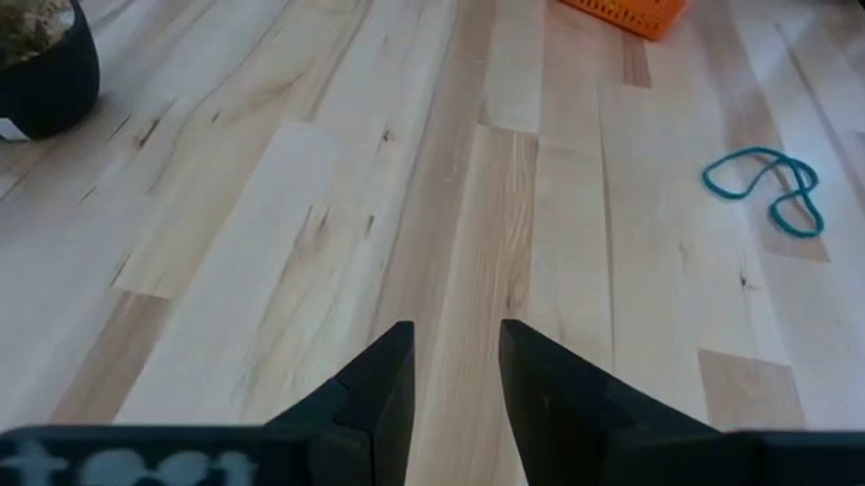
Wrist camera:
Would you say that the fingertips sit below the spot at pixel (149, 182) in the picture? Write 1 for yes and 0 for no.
1

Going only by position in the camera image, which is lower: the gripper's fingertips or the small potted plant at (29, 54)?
The gripper's fingertips

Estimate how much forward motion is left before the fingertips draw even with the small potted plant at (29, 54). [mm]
Approximately 179 mm

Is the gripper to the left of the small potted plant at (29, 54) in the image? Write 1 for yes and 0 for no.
0

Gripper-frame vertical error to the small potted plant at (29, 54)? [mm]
Up 76 mm

